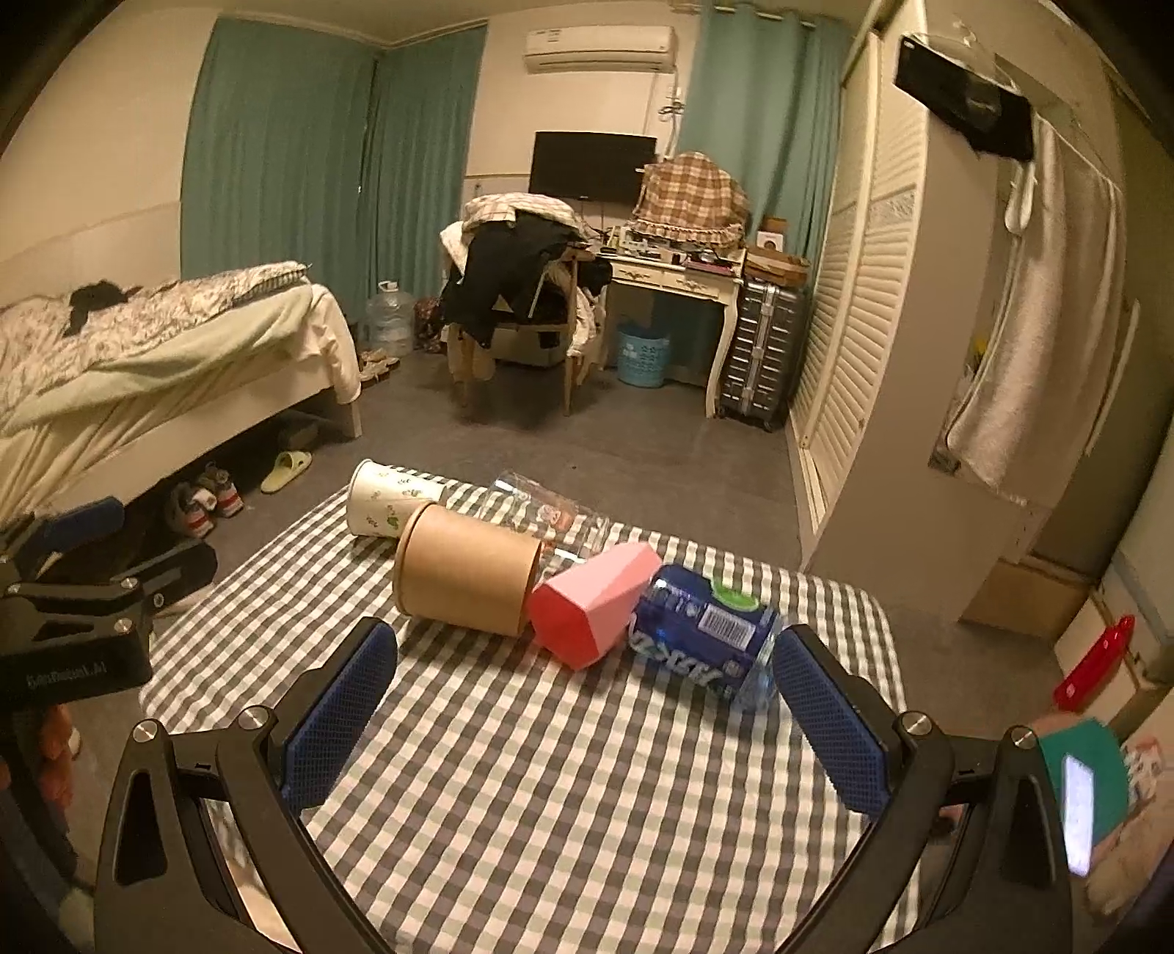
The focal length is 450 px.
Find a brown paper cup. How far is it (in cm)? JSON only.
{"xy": [462, 571], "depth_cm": 28.1}
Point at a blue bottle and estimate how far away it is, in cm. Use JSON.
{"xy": [690, 624], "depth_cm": 27.6}
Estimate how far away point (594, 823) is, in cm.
20.5
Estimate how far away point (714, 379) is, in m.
2.108
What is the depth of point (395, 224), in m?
2.767
